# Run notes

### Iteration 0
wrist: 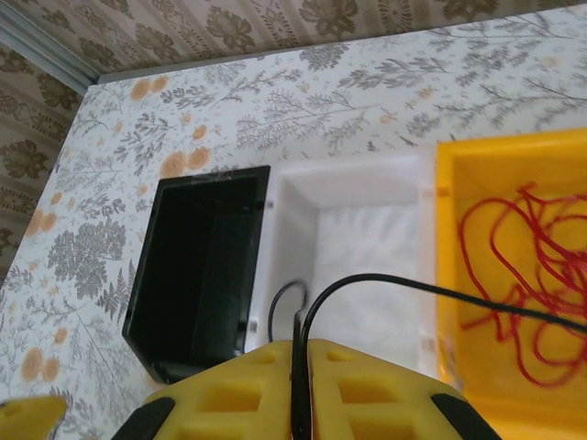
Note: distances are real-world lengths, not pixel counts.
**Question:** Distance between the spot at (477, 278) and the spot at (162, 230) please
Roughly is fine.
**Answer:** 26cm.


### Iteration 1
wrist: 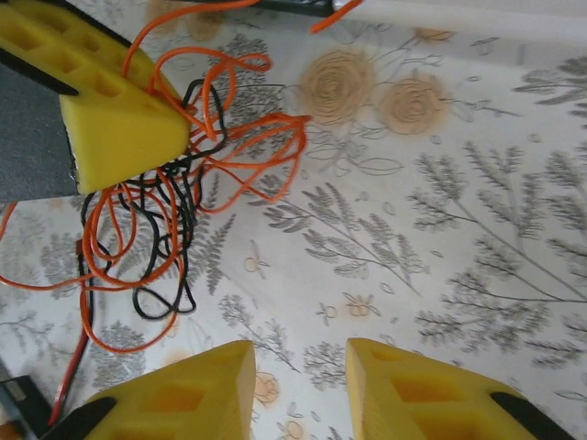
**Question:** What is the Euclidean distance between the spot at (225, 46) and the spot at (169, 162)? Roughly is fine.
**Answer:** 12cm.

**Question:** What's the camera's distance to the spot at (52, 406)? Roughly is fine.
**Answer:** 26cm.

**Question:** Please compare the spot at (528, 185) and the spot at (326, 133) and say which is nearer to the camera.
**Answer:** The spot at (528, 185).


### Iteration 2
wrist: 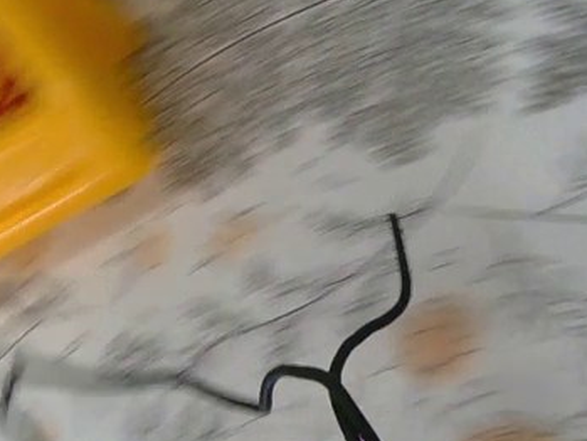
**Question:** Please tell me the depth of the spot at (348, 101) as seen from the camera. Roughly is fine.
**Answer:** 19cm.

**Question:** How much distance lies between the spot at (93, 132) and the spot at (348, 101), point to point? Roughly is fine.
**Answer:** 7cm.

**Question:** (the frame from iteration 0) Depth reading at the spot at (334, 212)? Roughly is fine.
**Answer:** 33cm.


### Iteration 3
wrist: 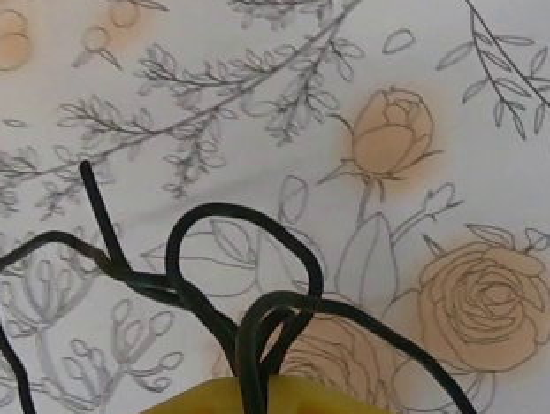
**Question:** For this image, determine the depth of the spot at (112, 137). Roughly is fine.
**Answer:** 16cm.


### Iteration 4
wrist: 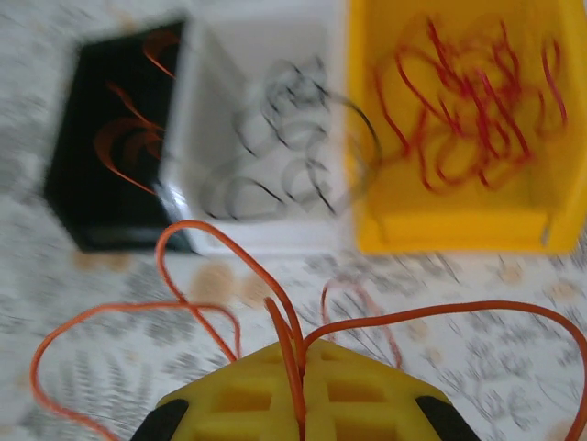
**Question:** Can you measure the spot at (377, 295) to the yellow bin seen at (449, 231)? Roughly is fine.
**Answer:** 7cm.

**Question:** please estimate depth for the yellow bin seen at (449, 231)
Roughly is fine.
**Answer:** 21cm.

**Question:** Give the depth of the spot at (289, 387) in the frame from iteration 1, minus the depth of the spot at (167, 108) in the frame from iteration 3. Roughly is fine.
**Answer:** 3cm.

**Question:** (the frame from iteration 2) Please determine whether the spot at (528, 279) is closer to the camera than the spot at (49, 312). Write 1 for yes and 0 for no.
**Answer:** 1

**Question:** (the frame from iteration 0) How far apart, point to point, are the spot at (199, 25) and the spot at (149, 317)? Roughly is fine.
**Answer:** 38cm.

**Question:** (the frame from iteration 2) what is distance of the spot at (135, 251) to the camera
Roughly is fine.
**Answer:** 21cm.

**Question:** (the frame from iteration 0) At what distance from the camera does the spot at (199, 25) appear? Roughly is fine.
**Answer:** 47cm.

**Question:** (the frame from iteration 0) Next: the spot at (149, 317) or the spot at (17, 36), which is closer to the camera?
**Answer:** The spot at (149, 317).

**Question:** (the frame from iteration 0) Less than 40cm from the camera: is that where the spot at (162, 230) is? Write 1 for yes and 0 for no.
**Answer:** 1

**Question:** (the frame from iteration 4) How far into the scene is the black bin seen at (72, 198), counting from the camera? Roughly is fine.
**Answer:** 29cm.

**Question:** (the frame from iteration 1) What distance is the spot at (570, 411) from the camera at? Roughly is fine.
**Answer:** 13cm.

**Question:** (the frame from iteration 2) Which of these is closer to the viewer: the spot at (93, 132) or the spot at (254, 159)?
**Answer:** The spot at (93, 132).

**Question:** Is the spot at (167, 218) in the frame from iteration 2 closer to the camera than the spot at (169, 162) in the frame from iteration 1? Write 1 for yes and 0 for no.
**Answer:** 0

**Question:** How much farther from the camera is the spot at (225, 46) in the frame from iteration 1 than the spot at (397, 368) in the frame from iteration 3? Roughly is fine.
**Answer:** 7cm.

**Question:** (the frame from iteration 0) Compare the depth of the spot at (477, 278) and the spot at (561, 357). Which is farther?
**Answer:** The spot at (477, 278).

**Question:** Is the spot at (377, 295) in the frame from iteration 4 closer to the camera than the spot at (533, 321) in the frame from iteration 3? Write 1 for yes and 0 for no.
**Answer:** 0

